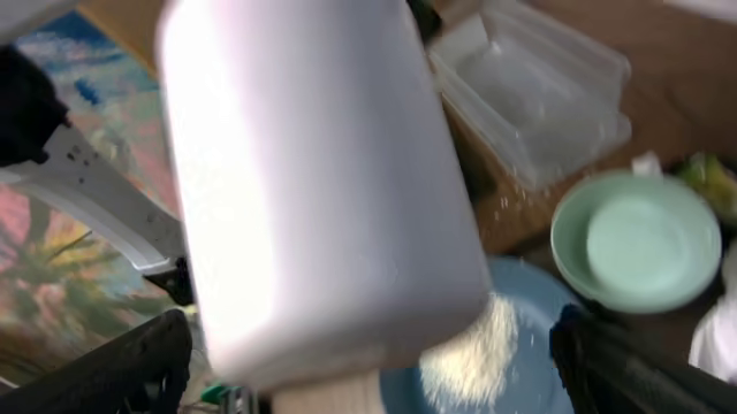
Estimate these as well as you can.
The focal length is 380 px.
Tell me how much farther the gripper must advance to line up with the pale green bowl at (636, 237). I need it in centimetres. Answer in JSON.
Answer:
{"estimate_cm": 24}
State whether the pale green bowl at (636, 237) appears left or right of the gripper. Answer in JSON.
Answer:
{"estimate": "right"}
